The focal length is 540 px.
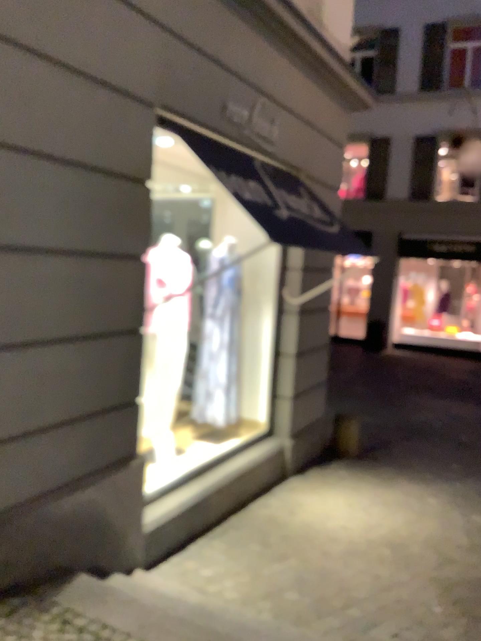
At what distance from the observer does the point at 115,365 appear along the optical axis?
2898 mm

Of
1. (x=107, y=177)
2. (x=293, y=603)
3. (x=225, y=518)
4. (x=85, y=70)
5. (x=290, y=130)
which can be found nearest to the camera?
(x=85, y=70)

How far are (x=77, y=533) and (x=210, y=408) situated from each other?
2162 mm

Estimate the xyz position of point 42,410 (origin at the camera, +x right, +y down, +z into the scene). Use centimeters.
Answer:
(-89, 44, 247)

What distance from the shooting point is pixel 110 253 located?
278 centimetres

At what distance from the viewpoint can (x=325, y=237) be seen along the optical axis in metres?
3.64

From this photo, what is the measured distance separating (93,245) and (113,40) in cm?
99

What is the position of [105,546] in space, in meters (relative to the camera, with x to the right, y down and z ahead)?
(-0.72, 1.24, 2.91)

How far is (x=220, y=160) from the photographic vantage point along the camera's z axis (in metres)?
3.42

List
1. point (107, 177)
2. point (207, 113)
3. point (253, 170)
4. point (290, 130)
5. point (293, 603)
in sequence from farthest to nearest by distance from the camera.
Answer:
point (290, 130)
point (253, 170)
point (207, 113)
point (293, 603)
point (107, 177)

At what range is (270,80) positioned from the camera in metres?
4.13

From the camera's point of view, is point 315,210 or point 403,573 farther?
point 315,210

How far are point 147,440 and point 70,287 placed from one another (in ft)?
5.17

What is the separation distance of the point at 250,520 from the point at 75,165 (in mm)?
2891

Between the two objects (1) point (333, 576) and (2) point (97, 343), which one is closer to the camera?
(2) point (97, 343)

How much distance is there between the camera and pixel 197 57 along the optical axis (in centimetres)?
325

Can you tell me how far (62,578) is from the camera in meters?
2.54

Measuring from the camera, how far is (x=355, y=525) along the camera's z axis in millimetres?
4145

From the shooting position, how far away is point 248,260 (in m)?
4.88

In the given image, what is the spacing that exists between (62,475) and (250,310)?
2.62 metres

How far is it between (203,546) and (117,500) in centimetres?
95

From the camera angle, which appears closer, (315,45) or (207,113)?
(207,113)

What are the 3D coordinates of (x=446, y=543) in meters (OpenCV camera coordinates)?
(1.53, 1.70, 4.03)
